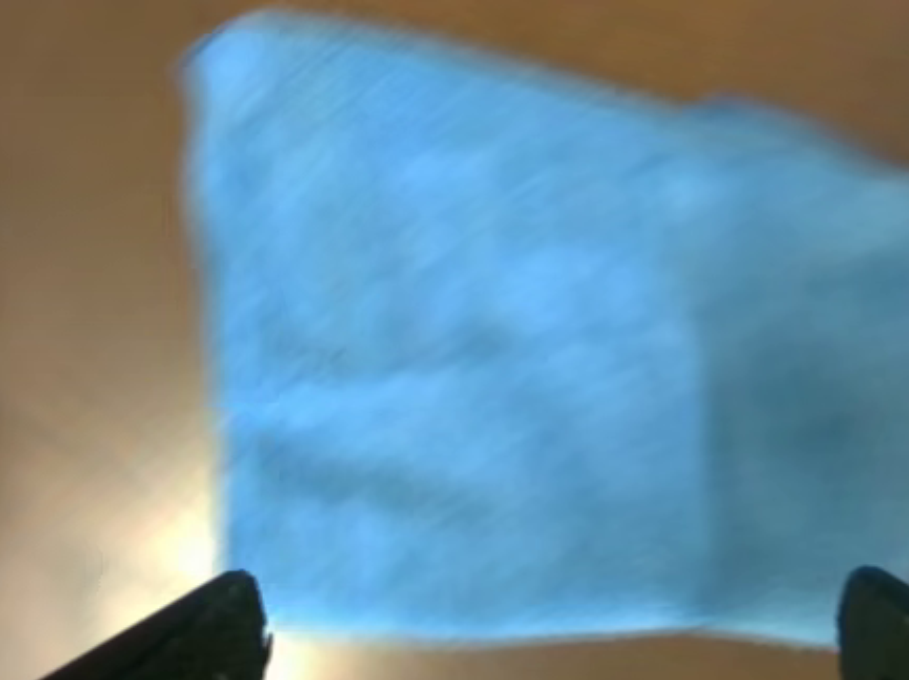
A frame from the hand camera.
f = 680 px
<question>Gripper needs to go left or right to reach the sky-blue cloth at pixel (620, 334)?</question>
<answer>Right.</answer>
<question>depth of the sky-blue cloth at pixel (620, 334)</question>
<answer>About 26.7 centimeters.</answer>
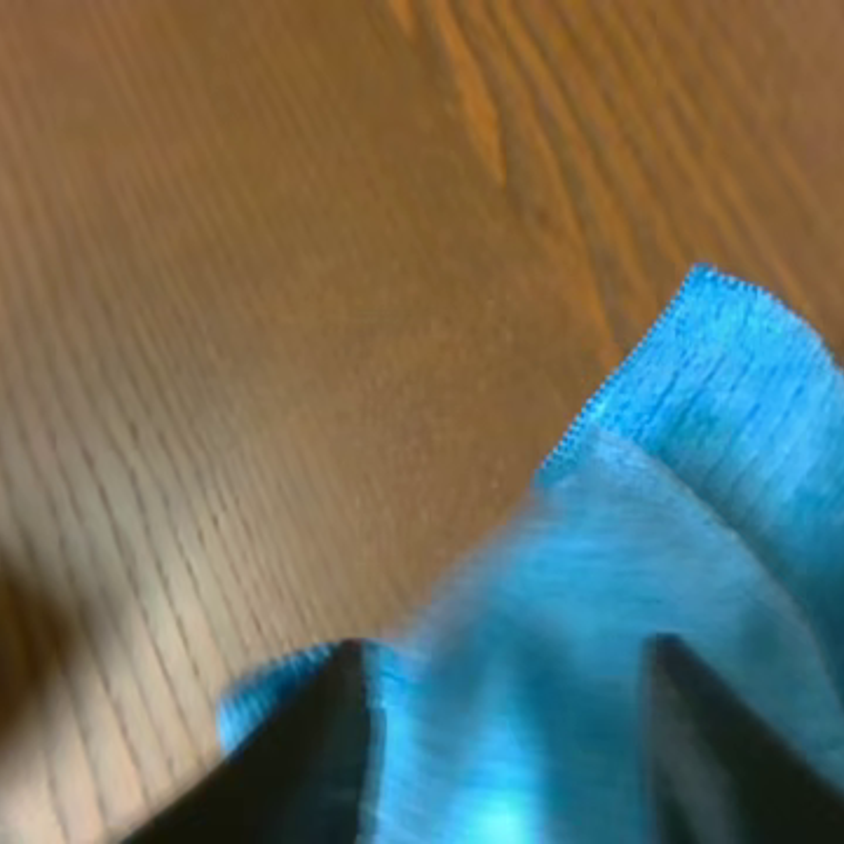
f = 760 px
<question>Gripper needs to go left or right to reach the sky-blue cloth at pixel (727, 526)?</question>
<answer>Right.</answer>
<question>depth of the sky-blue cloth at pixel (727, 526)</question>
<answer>About 21.7 centimeters.</answer>
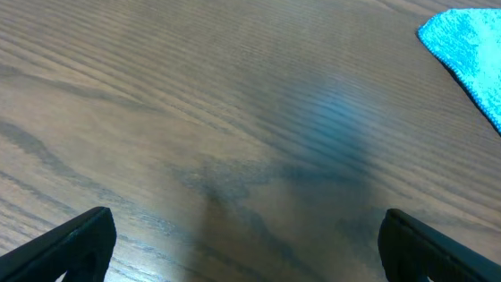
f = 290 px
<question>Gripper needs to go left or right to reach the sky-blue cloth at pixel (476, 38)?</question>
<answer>Right.</answer>
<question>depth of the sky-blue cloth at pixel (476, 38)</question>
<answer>About 26.7 centimeters.</answer>
